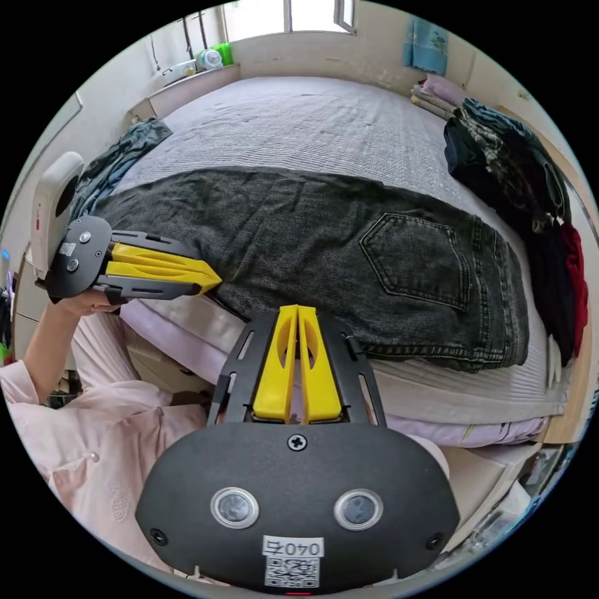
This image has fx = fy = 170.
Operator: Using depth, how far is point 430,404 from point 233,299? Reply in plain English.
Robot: Taking depth into account, point 430,404 and point 233,299 are 27.8 centimeters apart.
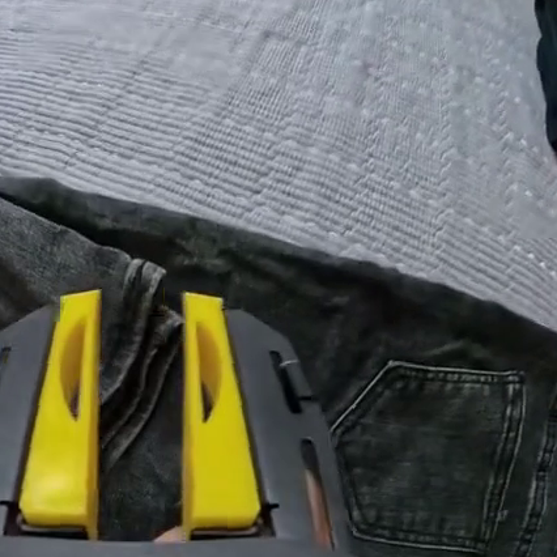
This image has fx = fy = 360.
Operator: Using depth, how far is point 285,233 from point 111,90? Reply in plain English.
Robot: Taking depth into account, point 285,233 and point 111,90 are 21.6 centimeters apart.
